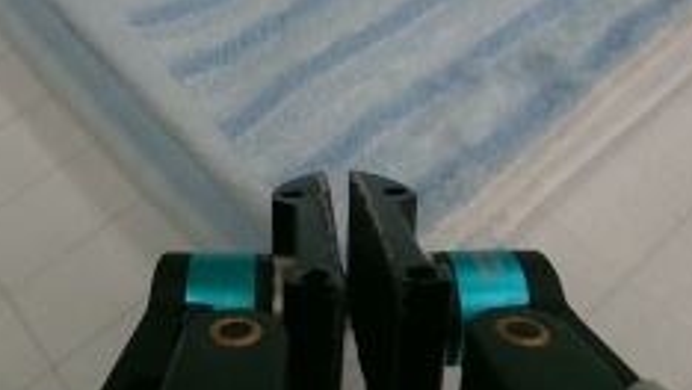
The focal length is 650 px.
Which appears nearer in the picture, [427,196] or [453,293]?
[453,293]

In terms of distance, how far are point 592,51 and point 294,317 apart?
117 mm

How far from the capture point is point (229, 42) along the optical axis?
0.16 meters

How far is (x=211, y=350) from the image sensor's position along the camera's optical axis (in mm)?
63

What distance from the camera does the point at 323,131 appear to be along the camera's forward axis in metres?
0.15

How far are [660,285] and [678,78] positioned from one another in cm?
5.4

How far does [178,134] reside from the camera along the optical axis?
0.14 m

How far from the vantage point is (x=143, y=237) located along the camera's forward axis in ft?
0.43

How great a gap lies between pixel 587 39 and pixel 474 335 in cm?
11.5

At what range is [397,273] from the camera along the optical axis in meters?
0.08

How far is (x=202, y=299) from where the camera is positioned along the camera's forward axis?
0.08 metres

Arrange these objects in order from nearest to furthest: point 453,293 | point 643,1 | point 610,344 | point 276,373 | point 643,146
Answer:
1. point 276,373
2. point 453,293
3. point 610,344
4. point 643,146
5. point 643,1

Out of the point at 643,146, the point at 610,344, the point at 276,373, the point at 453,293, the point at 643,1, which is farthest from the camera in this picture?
the point at 643,1

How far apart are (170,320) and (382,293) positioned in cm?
2.6

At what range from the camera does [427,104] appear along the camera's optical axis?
0.15m

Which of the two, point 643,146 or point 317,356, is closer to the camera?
point 317,356

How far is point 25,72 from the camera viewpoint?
5.95 inches

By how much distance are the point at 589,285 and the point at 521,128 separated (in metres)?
0.04

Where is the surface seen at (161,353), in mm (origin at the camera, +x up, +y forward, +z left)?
(-18, 71, 21)

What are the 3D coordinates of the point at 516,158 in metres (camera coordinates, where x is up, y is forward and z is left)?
(0.008, 0.145, -0.036)

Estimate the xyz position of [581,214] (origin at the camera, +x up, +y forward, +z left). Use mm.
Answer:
(-4, 139, -48)
